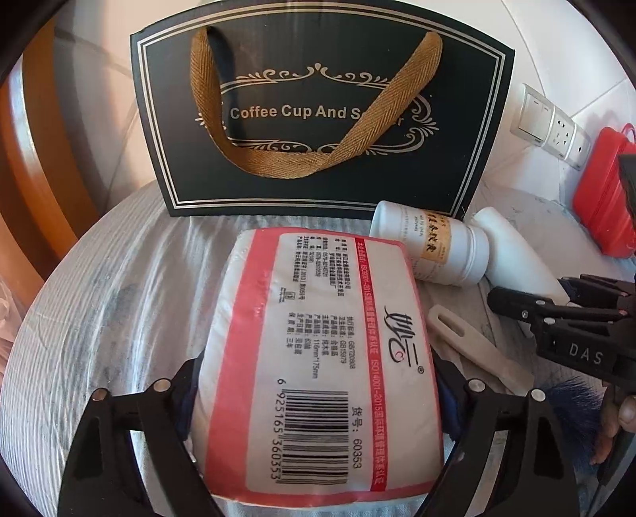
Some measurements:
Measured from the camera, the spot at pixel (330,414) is 6.4 cm away.
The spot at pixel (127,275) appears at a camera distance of 15.3 cm.
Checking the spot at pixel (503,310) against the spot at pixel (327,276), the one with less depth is the spot at pixel (327,276).
